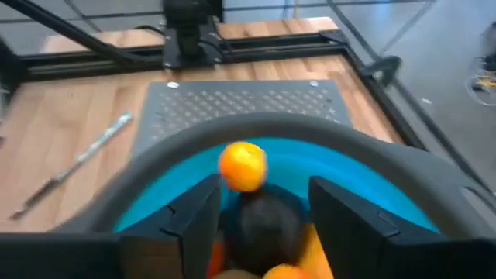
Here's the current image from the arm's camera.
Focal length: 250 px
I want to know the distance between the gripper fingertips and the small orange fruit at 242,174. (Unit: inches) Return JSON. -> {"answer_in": 1.3}
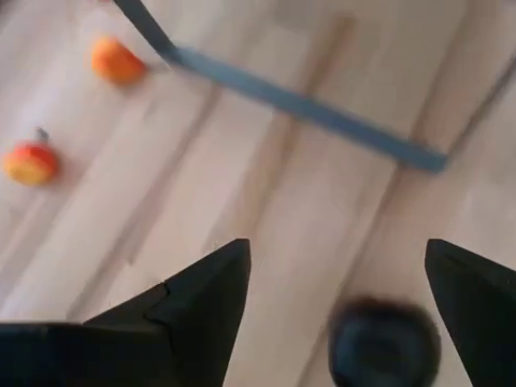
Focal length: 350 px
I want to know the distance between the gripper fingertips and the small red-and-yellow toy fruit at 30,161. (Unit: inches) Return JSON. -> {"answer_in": 9.7}
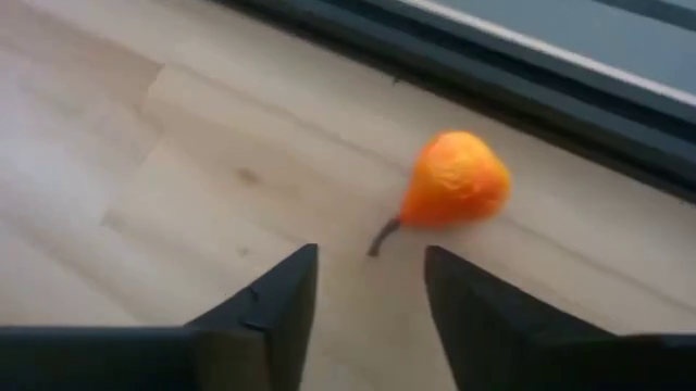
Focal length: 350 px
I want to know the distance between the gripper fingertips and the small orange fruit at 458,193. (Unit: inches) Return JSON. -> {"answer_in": 1.2}
